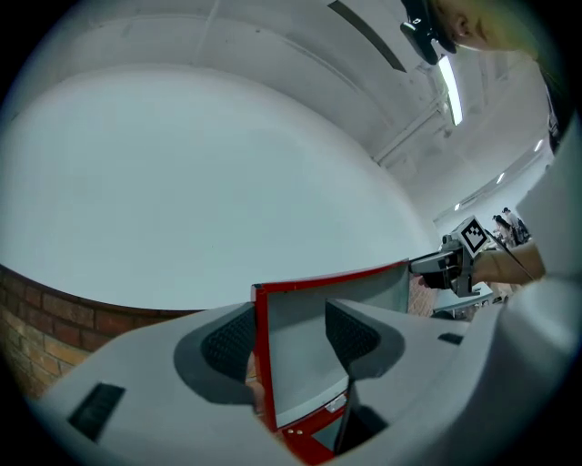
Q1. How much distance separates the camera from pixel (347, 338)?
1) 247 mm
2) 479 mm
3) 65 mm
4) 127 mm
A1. 3)

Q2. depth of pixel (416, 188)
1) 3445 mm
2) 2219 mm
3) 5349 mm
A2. 2)

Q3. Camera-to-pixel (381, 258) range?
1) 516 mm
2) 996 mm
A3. 1)

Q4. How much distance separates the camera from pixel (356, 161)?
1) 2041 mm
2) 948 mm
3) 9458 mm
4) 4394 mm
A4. 2)

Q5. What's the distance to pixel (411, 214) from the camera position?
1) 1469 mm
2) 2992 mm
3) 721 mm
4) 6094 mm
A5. 1)

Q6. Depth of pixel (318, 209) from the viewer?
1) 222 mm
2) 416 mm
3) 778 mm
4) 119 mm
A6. 2)

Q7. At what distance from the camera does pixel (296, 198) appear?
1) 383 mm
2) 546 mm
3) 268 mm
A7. 1)

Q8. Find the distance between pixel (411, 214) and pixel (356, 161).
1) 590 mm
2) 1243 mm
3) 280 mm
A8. 2)

